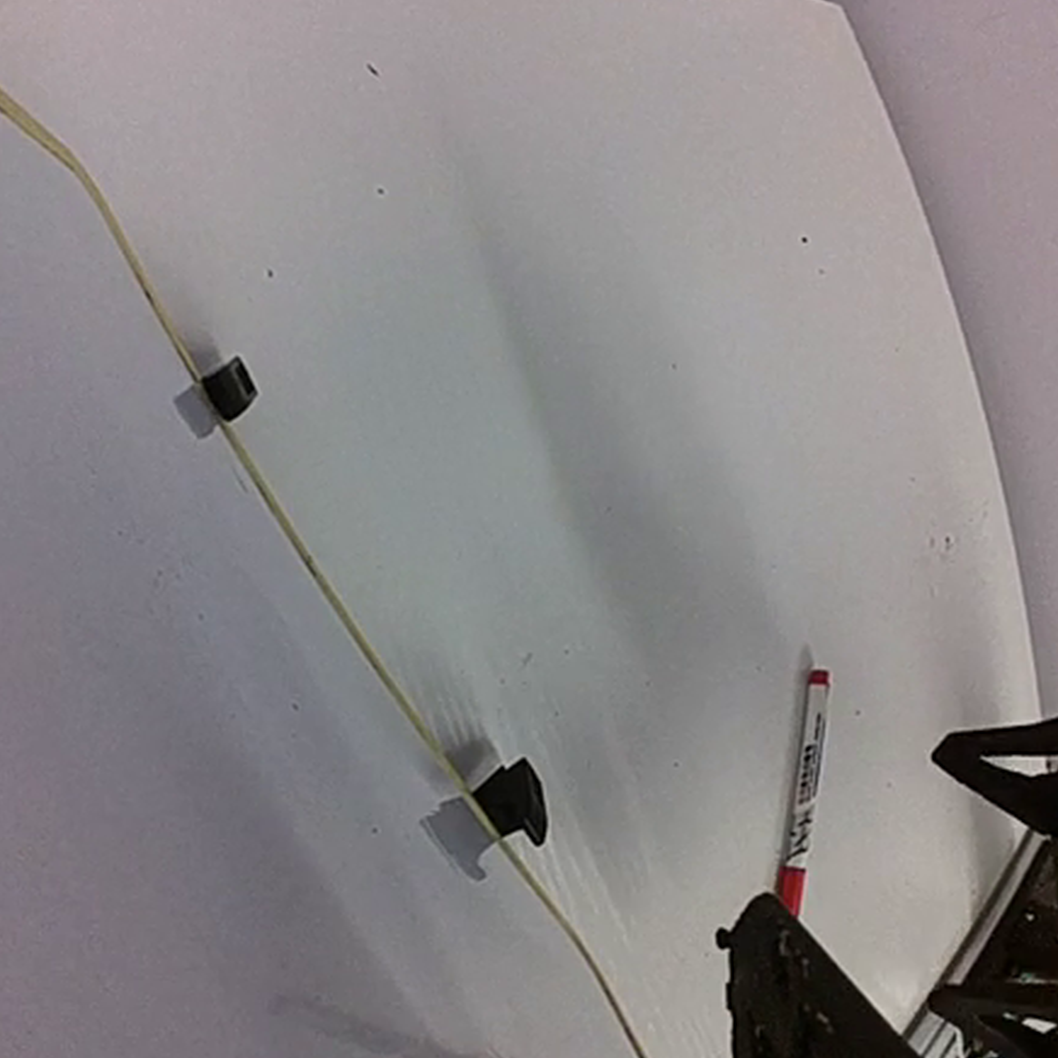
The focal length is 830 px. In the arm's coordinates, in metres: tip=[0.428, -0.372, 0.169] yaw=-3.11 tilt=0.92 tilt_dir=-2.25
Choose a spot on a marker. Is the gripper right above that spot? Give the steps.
Marker: at (811, 758)
Where the gripper would land: (185, 780)
Offset right in the picture ≈ 0.298 m
Offset up in the picture ≈ -0.010 m, after correcting for the viewing angle (in raw pixels, the point is above the landing spot)
Picture right, in the arm's axes = (cos(yaw), sin(yaw)) = (cos(-3.11), sin(-3.11)) = (-1.000, -0.032)
Picture up, in the arm's axes = (-sin(yaw), cos(yaw)) = (0.032, -1.000)
Move = offset right * picture right + offset up * picture up = 0.298 * (-1.000, -0.032) + (-0.010) * (0.032, -1.000) = (-0.298, 0.000) m
New position = tip + move = (0.428, -0.372) + (-0.298, 0.000) = (0.130, -0.372) m
Length of the move = sqrt((-0.298)^2 + 0.000^2) = 0.298 m
Lined up (within 0.02 m)? 0.298 >= 0.02, so no
